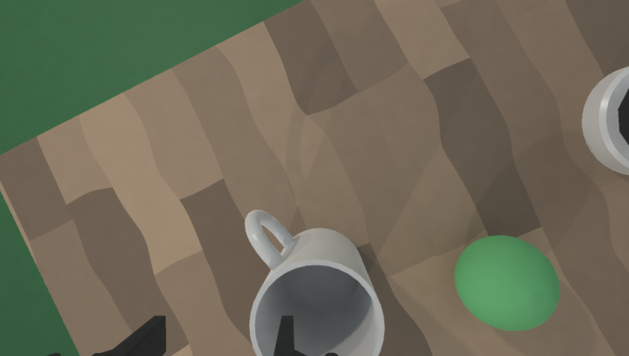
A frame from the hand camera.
Prompt: What planar move lines the claw up with pixel [610, 230], no forward motion?
Response: Jog 285 mm right and 23 mm up.

Prompt: What planar move lines the claw up with pixel [99, 150], no forward motion?
Response: Jog 146 mm left and 90 mm up.

Prompt: What planar move lines the claw up with pixel [317, 225], no forward motion?
Response: Jog 43 mm right and 26 mm up.

Prompt: Side offset from my fingertips to the mug?
Response: Roughly 41 mm right for the mug.

Prompt: Is the gap between the fingertips and the ball smaller than 80 mm? Reply YES or NO.
Response: NO

Prompt: From the tips of the fingers, how far forward along the approach axis is the mug?
Response: Around 130 mm forward.

Prompt: Let me know the depth of pixel [99, 150].
Response: Approximately 288 mm.

